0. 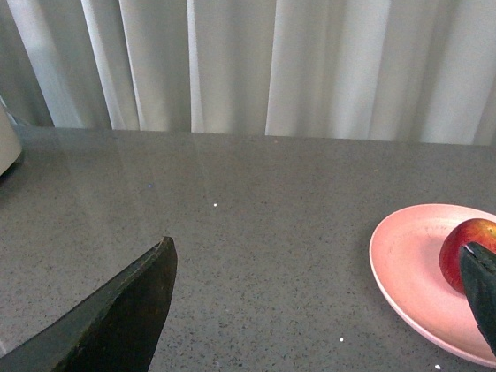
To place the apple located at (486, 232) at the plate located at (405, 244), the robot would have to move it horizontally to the left in the image.
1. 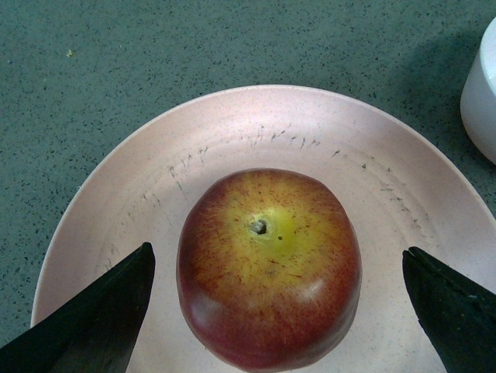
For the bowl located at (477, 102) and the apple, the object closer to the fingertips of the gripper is the apple.
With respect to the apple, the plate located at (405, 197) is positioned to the right in the frame.
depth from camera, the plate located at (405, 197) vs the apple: farther
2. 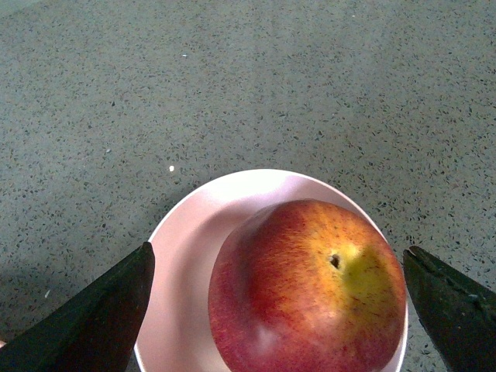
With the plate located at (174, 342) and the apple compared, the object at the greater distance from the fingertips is the plate.
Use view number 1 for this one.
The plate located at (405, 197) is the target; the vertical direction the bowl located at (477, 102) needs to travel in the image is down.
